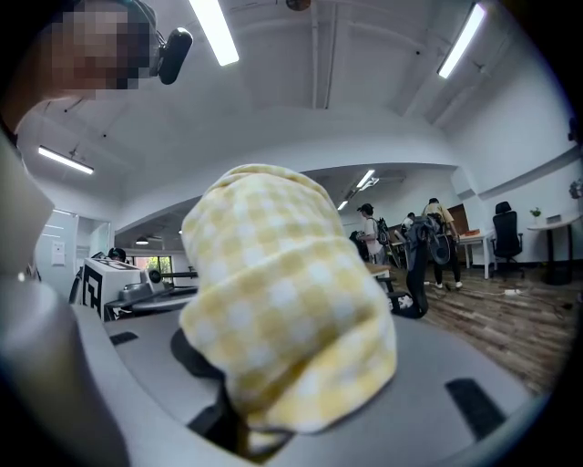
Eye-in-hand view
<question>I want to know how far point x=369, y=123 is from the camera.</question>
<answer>Depth: 1.66m.</answer>
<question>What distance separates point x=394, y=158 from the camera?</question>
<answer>1.54m or so.</answer>
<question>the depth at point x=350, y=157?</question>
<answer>1.61m or so.</answer>
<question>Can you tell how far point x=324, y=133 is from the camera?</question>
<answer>Looks like 1.69m.</answer>
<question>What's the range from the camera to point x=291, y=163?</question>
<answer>It's about 1.67m away.</answer>
